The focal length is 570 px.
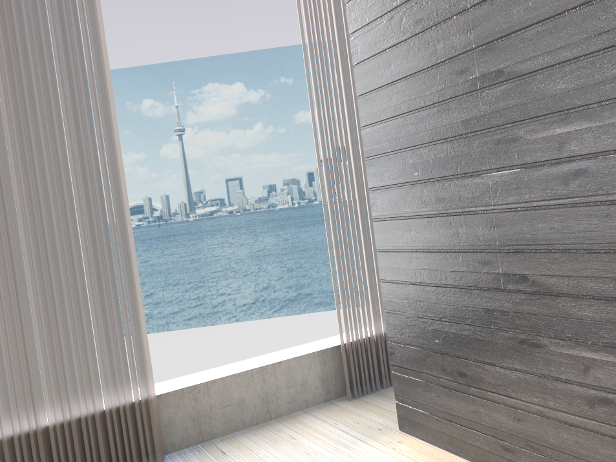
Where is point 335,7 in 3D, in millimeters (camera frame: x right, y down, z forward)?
(135, -1117, 2854)

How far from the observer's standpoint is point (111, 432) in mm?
2267

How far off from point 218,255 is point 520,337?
3045 centimetres

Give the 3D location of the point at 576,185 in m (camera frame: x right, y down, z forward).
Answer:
(0.72, -0.12, 1.54)

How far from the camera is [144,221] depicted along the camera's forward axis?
104ft

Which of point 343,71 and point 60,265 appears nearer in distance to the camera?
point 60,265

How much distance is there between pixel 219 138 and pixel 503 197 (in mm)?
30560

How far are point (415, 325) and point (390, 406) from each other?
0.65 metres

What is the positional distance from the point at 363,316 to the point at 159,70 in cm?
3099

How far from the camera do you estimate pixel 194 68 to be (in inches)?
1230

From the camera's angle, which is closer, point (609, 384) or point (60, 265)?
point (609, 384)

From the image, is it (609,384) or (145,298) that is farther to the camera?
(145,298)

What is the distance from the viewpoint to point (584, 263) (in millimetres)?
1550

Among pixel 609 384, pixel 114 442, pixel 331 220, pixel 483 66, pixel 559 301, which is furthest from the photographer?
pixel 331 220

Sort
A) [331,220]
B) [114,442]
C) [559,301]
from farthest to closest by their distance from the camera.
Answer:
[331,220] > [114,442] > [559,301]

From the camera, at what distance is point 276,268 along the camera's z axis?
31.7 m

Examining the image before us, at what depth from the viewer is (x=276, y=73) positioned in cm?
3123

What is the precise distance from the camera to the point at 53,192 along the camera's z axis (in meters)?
2.21

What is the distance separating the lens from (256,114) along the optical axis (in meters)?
31.3

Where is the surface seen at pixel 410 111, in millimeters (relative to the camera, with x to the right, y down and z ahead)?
(370, -433, 2073)

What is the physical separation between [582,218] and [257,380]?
1661mm

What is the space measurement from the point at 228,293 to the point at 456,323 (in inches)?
1193

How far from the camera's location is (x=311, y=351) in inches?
111
